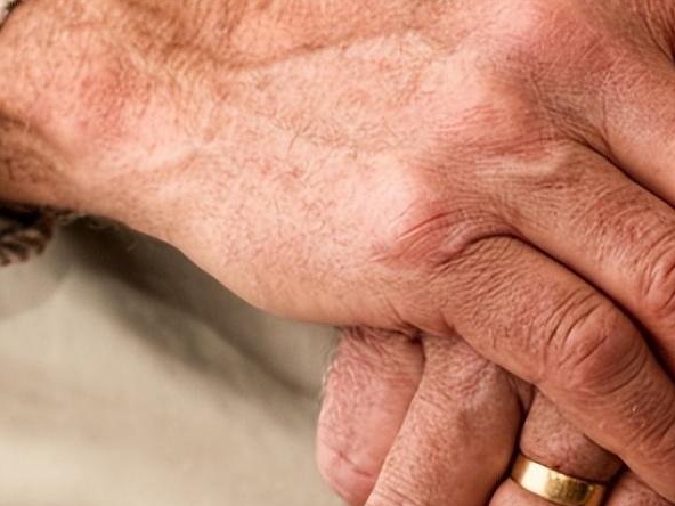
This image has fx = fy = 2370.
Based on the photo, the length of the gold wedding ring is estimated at 2.1 centimetres.
